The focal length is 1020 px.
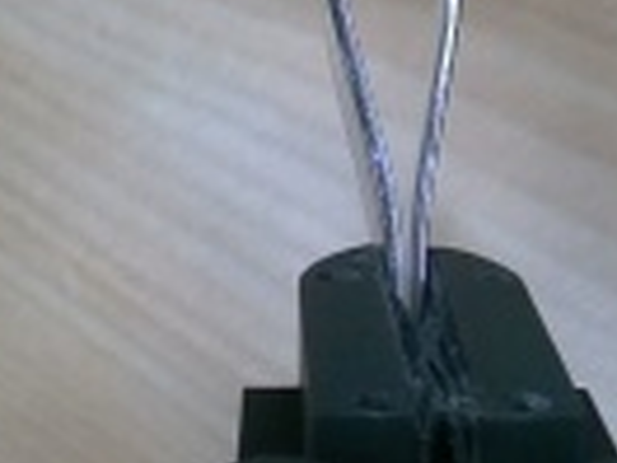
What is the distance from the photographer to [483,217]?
0.155 metres

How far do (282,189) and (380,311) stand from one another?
65mm

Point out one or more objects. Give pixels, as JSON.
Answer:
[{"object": "thin metal ring", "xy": [394, 49]}]

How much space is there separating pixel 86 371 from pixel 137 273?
17 millimetres

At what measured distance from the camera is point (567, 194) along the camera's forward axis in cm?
15.4

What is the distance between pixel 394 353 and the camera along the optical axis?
90mm

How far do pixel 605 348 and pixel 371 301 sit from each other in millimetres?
58

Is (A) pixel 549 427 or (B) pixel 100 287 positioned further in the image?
(B) pixel 100 287

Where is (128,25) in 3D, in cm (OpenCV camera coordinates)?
(-3.1, -3.5, 17.7)

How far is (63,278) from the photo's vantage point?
16.1cm

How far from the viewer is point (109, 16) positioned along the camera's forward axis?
0.178 meters

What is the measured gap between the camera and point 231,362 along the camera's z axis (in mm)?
152

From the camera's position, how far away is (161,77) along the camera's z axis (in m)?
0.172

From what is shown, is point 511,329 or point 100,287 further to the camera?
point 100,287

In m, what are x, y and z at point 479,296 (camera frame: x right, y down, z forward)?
(0.017, 0.007, 0.103)

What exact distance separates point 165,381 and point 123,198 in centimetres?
3.1

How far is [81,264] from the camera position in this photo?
16.1cm
